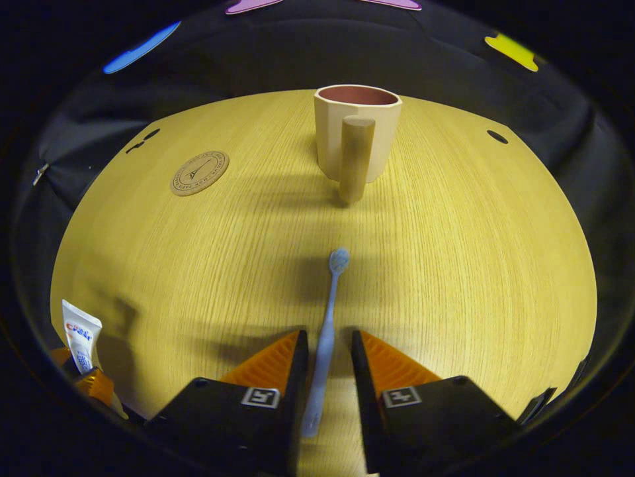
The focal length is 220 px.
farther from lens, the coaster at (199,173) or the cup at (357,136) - The coaster.
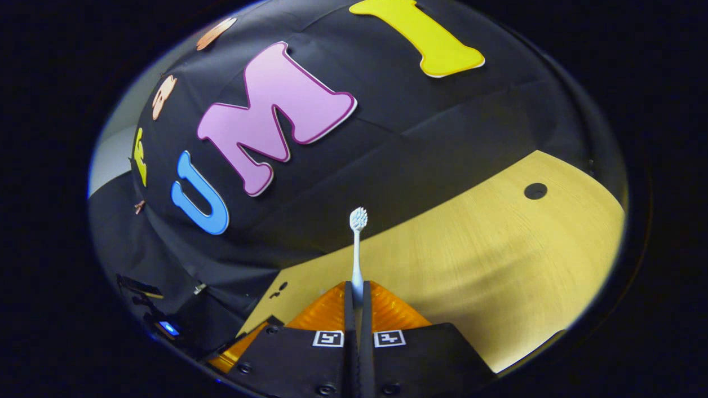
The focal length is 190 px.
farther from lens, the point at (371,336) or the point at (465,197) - The point at (465,197).
